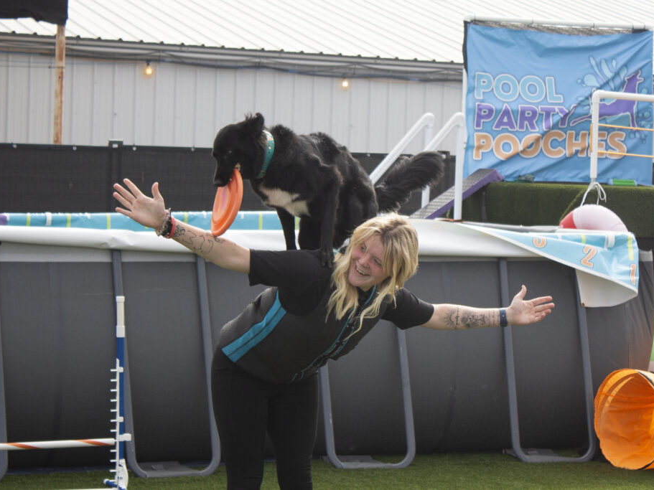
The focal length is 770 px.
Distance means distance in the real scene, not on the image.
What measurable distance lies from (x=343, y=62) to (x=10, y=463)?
351 inches

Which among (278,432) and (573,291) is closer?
(278,432)

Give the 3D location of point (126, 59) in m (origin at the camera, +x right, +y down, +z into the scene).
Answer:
(-2.94, -2.72, 11.40)

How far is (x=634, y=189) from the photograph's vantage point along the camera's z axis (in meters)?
6.48

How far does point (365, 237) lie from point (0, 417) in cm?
257

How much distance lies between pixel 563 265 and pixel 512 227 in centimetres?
85

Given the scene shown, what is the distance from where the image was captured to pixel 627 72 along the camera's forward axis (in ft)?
26.6

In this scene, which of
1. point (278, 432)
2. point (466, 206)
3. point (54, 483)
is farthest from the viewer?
point (466, 206)

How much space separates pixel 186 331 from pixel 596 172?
4.29 m

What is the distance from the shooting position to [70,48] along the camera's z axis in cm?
1115

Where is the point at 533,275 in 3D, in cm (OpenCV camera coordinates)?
(135, 20, 508)

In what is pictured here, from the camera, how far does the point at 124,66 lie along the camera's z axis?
1144cm

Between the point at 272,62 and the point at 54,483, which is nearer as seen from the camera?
the point at 54,483

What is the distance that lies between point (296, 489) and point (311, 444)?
0.17 m

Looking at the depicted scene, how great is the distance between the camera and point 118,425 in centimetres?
376

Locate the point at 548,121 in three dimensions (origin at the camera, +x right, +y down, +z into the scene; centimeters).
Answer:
(227, -126, 790)

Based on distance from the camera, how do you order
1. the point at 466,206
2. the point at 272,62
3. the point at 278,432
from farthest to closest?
the point at 272,62
the point at 466,206
the point at 278,432

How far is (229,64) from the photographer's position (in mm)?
11790

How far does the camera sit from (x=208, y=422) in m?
4.48

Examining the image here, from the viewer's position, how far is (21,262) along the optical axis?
426 centimetres

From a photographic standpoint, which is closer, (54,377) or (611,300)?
(54,377)

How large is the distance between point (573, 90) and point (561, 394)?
4081mm

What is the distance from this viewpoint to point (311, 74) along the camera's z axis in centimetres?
1196
